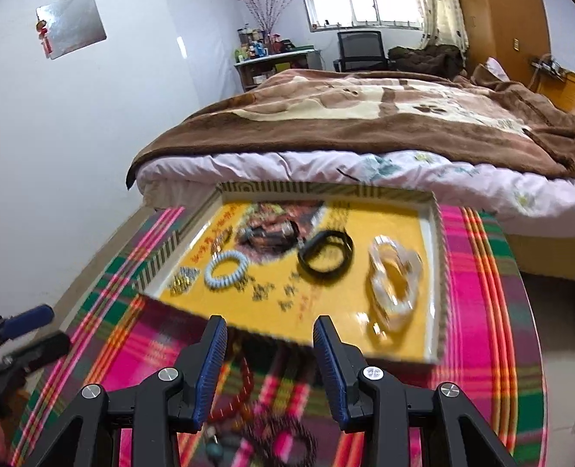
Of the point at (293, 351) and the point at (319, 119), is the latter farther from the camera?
yes
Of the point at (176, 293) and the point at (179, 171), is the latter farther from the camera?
yes
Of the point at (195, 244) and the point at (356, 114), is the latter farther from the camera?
yes
